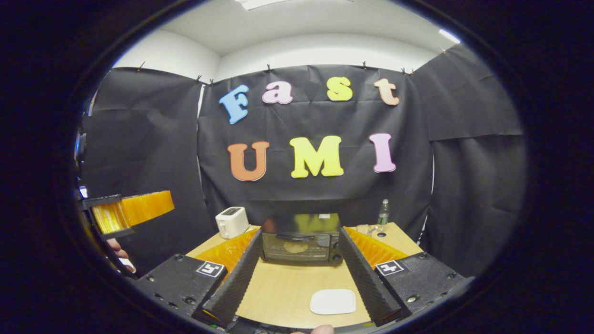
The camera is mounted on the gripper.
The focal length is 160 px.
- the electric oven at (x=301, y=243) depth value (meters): 0.502
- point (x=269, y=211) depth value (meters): 1.043
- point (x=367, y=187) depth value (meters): 0.951
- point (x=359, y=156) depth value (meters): 0.980
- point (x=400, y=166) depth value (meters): 0.917
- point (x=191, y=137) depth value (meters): 0.894
